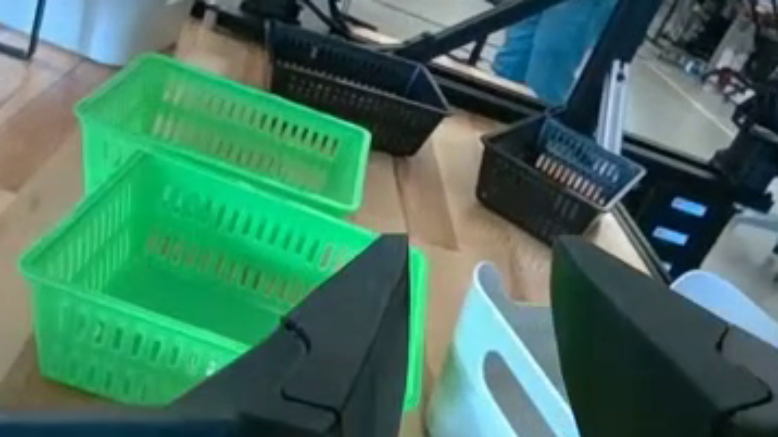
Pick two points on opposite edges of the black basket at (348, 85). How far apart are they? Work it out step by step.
Actual size: about 14.5 cm
Edges: (271, 64), (440, 121)
Size in the image = sqrt((440 - 271)^2 + (121 - 64)^2) = 178 px
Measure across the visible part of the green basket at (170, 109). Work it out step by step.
Actual size: about 17.0 cm
Edges: (82, 119), (367, 146)
Size in the image = sqrt((367 - 82)^2 + (146 - 119)^2) = 286 px
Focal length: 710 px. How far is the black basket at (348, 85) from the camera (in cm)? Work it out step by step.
Distance from the camera = focal length * actual size / size in the image = 710 * 14.5 / 178 = 57.8 cm
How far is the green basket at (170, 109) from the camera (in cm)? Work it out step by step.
Distance from the camera = focal length * actual size / size in the image = 710 * 17.0 / 286 = 42.2 cm
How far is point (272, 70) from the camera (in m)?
0.561
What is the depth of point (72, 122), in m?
0.449
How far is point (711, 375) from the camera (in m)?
0.064
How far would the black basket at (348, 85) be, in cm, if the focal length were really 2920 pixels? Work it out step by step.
Distance from the camera = focal length * actual size / size in the image = 2920 * 14.5 / 178 = 237.9 cm
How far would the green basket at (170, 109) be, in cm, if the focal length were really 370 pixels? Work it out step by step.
Distance from the camera = focal length * actual size / size in the image = 370 * 17.0 / 286 = 22.0 cm
